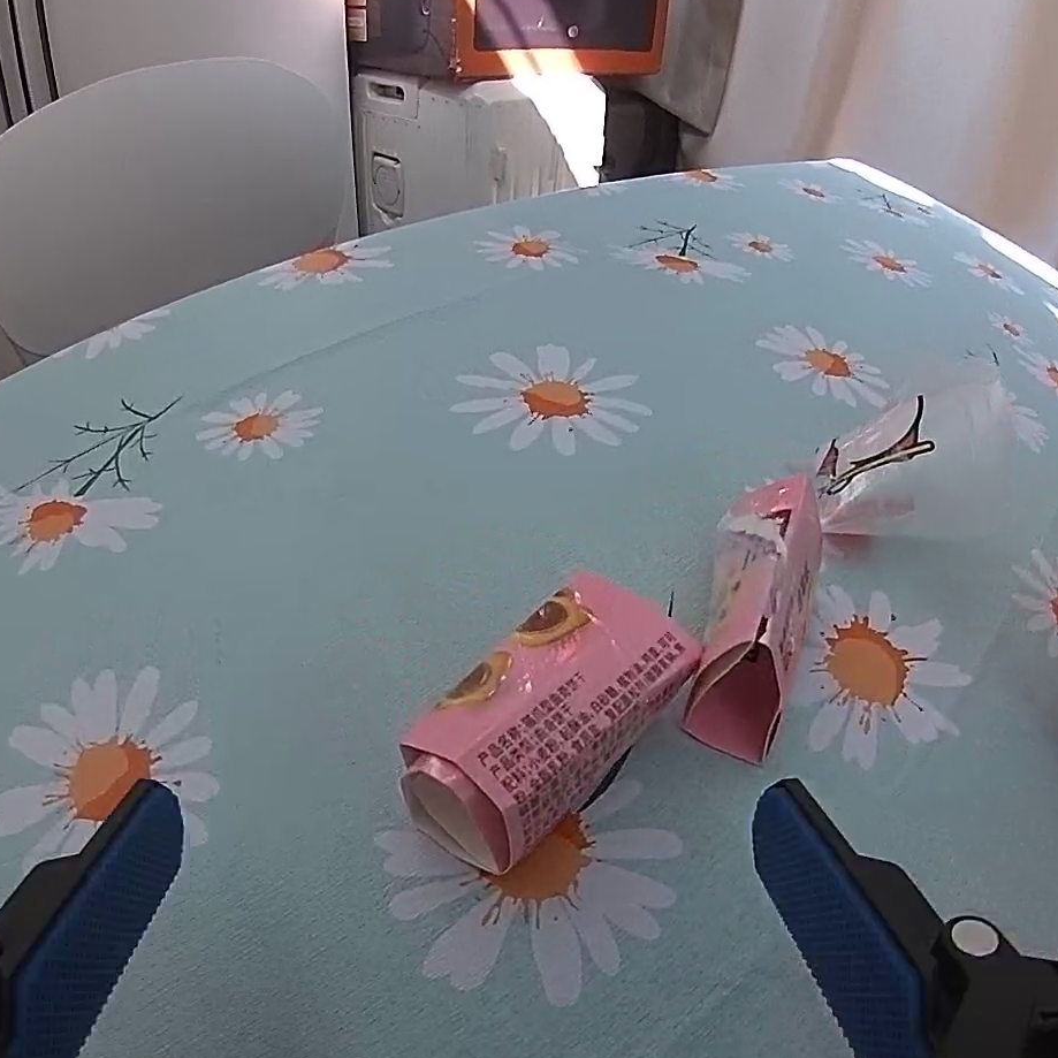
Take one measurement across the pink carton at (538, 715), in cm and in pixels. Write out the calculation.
Physical size ≈ 3.3 cm
Endpoints: (484, 658), (599, 779)
Apparent size = √((599 - 484)² + (779 - 658)²) = 167 px
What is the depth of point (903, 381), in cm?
26.6
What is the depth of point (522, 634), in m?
0.147
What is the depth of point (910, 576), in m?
0.191
